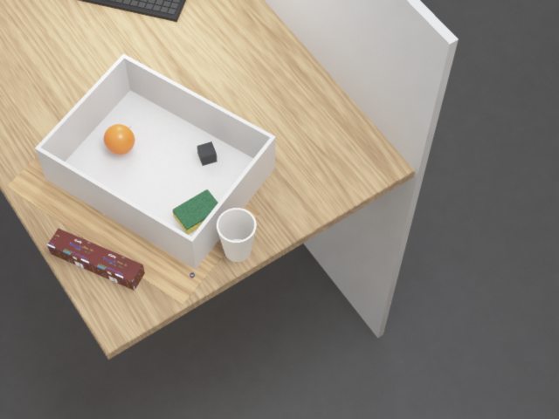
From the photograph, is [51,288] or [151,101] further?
[51,288]

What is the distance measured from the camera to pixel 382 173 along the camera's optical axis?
2.203 m

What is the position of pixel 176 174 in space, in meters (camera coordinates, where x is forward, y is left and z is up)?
(2.190, 0.224, 0.077)

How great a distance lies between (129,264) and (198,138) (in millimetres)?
360

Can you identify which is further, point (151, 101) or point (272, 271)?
point (272, 271)

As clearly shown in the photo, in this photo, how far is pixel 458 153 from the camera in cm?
332.8

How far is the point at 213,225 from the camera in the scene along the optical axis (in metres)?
2.037

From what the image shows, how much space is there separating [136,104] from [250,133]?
312 mm

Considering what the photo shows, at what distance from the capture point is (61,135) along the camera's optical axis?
2.133 metres

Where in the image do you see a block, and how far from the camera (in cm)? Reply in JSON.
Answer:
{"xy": [207, 154], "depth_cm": 217.6}

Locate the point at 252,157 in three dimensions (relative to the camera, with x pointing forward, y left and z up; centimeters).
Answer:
(221.1, 5.9, 11.5)

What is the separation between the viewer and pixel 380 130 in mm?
2257

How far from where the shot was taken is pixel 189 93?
7.075ft

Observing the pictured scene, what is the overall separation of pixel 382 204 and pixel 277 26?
1.646 feet

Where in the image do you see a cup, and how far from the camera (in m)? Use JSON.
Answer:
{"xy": [237, 230], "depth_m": 2.083}

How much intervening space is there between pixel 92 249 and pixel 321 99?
0.638 metres

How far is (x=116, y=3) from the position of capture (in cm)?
242.4

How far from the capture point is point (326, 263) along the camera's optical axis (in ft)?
10.016

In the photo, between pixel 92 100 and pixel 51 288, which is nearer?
pixel 92 100
